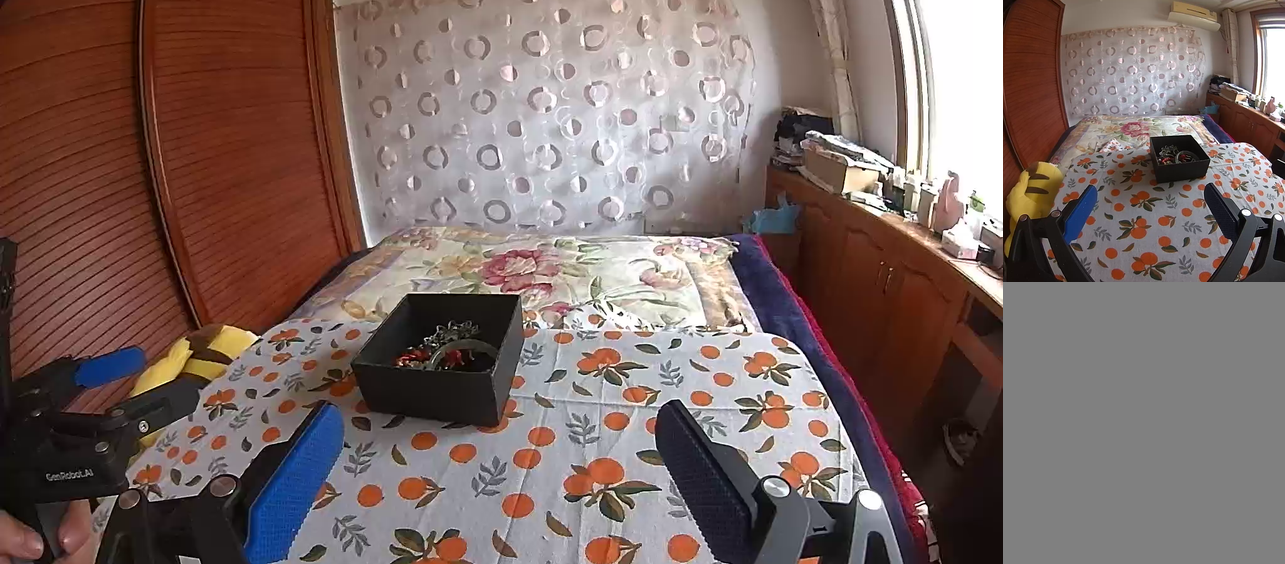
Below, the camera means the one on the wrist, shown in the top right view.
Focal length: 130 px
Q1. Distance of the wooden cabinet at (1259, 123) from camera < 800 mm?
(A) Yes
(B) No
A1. B

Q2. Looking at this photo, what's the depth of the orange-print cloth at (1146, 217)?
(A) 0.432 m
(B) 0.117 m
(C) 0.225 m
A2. C

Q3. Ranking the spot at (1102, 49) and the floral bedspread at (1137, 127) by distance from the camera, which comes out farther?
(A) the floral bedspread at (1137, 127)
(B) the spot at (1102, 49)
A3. B

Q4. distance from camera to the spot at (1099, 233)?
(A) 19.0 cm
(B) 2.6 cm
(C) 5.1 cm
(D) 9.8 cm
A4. A

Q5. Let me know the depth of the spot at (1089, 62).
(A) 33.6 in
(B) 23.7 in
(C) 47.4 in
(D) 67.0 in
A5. D

